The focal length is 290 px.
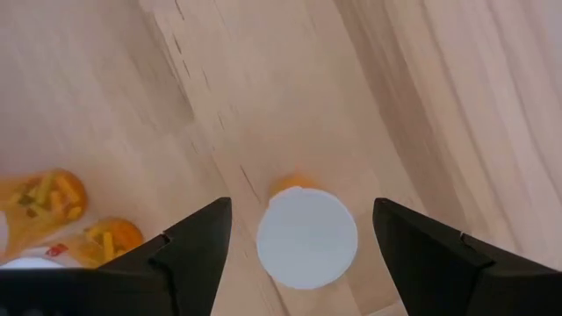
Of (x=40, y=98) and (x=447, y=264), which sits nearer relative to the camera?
(x=447, y=264)

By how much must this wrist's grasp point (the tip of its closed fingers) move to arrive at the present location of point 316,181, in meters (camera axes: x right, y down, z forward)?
(0.014, -0.004, 0.080)

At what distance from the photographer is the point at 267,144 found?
18.6 centimetres

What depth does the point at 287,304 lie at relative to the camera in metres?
0.20

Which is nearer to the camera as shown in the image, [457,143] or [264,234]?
[264,234]

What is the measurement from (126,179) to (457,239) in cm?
18.4

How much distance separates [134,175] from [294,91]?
11.8 cm

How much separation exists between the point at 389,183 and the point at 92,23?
0.22 metres

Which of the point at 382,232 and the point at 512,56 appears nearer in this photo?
the point at 382,232

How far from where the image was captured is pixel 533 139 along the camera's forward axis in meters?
0.19

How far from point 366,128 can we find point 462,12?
0.10 meters

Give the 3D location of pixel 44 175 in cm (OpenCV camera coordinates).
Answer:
(-15.0, 1.0, 18.0)

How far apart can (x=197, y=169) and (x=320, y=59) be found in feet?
0.35

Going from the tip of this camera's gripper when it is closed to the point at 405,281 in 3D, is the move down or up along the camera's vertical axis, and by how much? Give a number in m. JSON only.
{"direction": "down", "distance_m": 0.018}

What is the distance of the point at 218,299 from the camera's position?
0.642 feet

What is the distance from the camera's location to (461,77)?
0.18 meters

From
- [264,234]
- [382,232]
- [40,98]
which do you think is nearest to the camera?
[382,232]

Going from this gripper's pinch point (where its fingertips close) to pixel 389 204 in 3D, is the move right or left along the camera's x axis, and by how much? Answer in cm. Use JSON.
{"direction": "right", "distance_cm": 2.7}

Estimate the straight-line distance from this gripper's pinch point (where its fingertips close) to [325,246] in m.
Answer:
0.03

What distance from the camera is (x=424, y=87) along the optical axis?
185 millimetres

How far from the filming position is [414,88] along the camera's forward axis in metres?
0.18

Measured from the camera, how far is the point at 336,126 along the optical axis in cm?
18.6

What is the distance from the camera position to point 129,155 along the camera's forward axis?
0.18m

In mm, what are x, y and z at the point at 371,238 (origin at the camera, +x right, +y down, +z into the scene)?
(63, 54, 194)

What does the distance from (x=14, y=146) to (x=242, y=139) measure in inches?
5.78

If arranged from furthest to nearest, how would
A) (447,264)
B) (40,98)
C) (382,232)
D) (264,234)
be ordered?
1. (40,98)
2. (264,234)
3. (382,232)
4. (447,264)

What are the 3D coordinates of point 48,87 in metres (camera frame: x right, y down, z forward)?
(-0.146, -0.046, 0.178)
